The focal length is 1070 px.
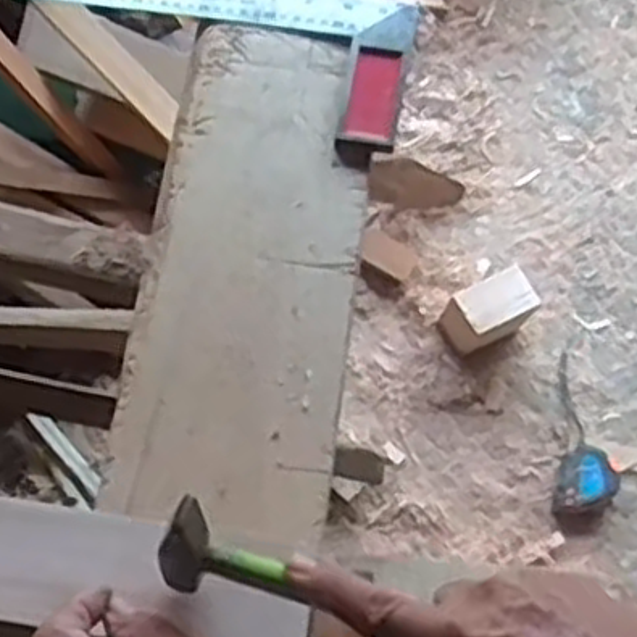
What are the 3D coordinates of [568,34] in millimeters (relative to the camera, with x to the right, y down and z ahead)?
(368, -420, 1609)

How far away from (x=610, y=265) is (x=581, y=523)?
0.358 metres

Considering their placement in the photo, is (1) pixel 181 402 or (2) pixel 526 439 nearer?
(1) pixel 181 402

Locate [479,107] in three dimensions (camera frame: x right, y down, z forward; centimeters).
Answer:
(22.8, -30.1, 154.3)

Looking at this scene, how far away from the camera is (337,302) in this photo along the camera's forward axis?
0.691 metres

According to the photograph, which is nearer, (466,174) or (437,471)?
(437,471)

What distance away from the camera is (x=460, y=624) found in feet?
1.467

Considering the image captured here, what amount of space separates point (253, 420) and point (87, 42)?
496mm

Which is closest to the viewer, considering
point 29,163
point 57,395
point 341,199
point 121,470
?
point 121,470

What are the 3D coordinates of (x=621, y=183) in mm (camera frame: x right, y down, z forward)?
(420, -189, 1520)

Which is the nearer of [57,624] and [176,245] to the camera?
[57,624]

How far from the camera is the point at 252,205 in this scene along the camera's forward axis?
2.332 feet

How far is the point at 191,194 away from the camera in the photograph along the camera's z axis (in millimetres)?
712

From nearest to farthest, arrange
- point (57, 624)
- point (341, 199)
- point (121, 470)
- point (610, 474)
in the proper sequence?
point (57, 624), point (121, 470), point (341, 199), point (610, 474)

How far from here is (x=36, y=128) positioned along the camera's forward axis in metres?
1.171

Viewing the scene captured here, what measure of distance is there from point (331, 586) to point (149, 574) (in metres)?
0.105

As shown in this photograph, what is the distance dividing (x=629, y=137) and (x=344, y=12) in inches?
35.18

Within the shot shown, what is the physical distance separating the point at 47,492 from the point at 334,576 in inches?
32.19

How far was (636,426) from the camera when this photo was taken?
4.612 feet

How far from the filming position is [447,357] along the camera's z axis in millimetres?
1414

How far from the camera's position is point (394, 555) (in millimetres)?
1313

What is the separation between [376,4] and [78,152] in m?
0.513

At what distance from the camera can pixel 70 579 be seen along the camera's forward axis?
529 mm
